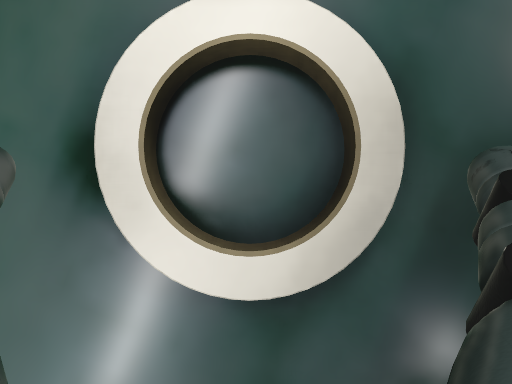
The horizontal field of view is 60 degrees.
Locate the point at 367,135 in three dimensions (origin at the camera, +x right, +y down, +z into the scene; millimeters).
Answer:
(40, -20, 159)

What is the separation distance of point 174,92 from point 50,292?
9.6 cm

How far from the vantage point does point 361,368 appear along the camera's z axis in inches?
7.14

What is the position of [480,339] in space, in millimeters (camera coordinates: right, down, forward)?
(36, 24, 71)

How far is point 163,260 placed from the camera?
16.0 centimetres

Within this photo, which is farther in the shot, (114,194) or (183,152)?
(183,152)

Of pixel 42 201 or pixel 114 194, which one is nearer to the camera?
pixel 114 194

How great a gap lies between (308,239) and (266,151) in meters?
0.04

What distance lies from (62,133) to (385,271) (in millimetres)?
142

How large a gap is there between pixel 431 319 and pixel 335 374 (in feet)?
0.15

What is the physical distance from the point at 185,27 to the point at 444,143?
4.36 inches

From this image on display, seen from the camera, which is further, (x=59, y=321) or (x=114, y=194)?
(x=59, y=321)

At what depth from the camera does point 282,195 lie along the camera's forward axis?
0.18 m

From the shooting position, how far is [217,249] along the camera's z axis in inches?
6.29

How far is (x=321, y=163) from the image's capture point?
7.07 inches

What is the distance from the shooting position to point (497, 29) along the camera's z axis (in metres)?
0.18

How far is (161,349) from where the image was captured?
0.18 metres

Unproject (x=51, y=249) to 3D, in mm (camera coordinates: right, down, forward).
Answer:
(-83, 23, 180)

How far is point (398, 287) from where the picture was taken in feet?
0.59

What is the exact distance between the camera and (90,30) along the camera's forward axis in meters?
0.18

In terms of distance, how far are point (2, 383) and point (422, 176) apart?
15.7cm
